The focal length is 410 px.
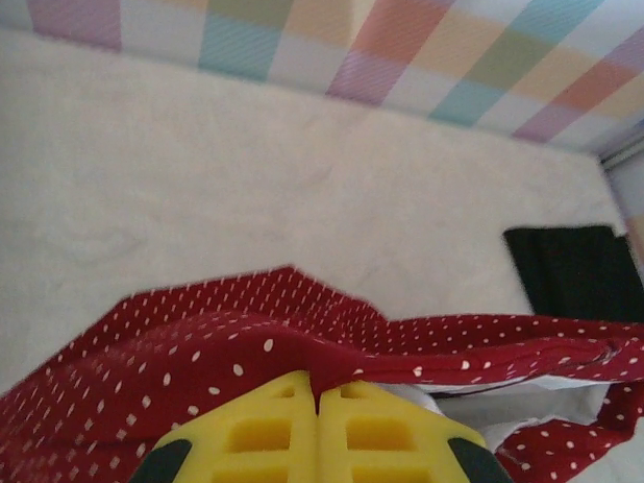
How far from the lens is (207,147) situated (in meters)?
0.469

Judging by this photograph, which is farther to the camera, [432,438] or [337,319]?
[337,319]

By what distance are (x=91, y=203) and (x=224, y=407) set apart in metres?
0.388

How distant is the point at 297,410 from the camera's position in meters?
0.072

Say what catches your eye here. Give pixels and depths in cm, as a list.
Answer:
- folded black skirt (571,275): 60.4 cm

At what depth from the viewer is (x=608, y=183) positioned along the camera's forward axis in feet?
2.522

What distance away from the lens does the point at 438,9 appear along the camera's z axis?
18.59 inches

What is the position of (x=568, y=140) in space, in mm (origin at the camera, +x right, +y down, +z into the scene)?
(448, -184, 744)

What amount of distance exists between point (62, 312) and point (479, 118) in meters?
0.628

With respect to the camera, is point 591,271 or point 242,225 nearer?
point 242,225

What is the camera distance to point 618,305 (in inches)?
24.35

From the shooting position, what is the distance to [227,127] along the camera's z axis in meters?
0.490

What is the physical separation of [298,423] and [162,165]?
42.3cm

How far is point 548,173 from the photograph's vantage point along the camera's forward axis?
2.314 ft

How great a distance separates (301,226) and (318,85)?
215 mm

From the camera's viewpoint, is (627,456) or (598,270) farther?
(598,270)

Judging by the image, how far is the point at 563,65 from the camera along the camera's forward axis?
1.879 ft

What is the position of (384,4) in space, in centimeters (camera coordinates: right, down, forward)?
(7.0, -26.7, 45.9)
